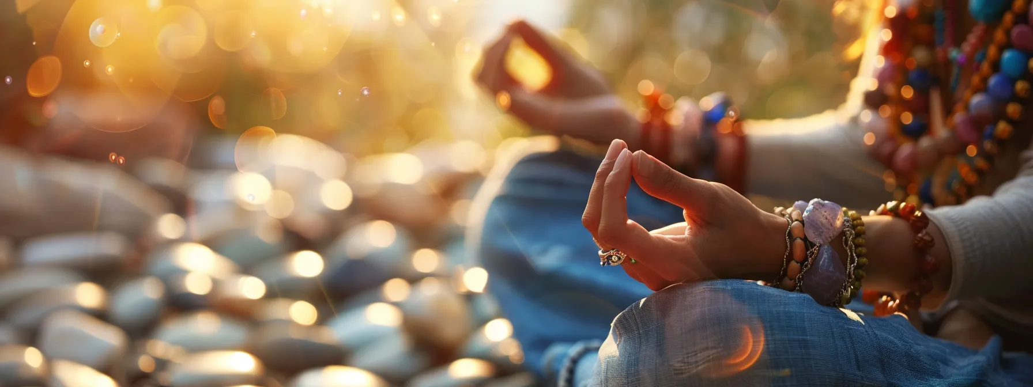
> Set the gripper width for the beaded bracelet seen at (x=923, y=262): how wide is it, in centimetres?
7.0 cm.
